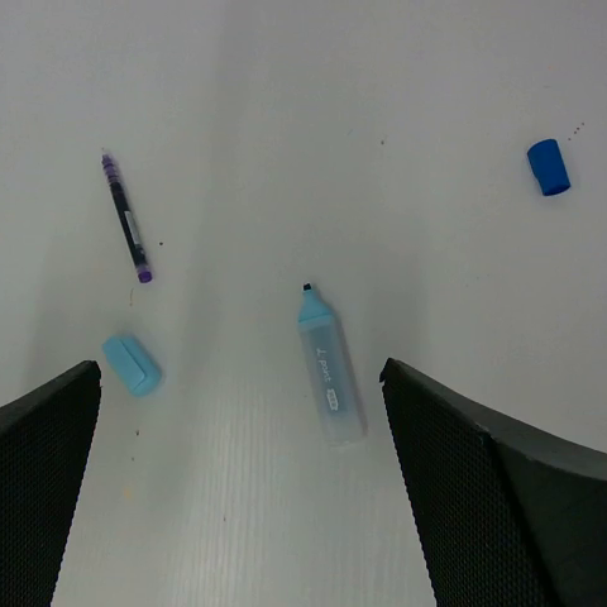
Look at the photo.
**Tapping the stubby sky-blue plastic cap located at x=128, y=359 on its left edge sends it which way, away from the centre or toward the centre of the image?**
toward the centre

**If you rotated the image a full 360 degrees, which side of the stubby sky-blue plastic cap located at x=128, y=359 would the dark blue cap located at x=544, y=154 be on, left or right?**
right

**If the gripper slid straight sideways into the dark blue cap located at x=544, y=154, which side of the dark blue cap located at x=544, y=154, as the camera sees it, would take the hit, right or left?**
left

